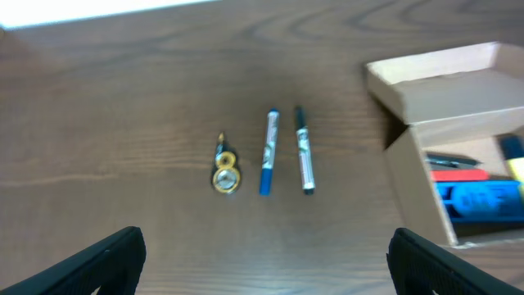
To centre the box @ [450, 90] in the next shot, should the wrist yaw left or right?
right
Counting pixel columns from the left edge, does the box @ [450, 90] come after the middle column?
yes
